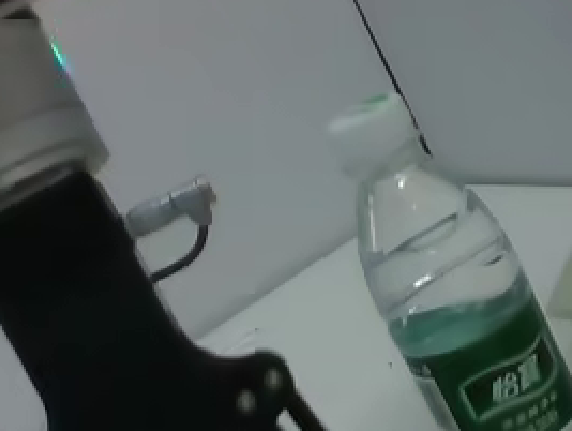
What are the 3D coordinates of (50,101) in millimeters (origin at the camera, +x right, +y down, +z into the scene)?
(-70, -33, 396)

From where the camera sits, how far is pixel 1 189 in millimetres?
388

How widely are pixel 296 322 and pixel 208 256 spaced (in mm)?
110

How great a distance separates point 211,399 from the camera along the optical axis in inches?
15.86

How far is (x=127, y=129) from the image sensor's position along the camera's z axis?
939mm

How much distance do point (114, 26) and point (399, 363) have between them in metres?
0.344

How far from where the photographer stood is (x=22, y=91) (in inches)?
15.37

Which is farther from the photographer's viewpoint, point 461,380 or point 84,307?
point 461,380

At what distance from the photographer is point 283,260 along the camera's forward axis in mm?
994

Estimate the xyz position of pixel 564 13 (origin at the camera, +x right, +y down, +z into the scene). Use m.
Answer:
(0.168, -0.121, 0.792)

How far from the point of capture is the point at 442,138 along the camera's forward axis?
3.287ft

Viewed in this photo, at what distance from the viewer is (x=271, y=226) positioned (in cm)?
98.9

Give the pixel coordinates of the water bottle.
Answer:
(474, 339)

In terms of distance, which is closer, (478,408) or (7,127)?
(7,127)

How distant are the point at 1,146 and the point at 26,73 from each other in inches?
0.93

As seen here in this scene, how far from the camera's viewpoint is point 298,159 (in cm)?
99.7

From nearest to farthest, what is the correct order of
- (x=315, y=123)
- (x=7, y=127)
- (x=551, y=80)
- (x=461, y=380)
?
(x=7, y=127), (x=461, y=380), (x=551, y=80), (x=315, y=123)

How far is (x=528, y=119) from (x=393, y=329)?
0.403m
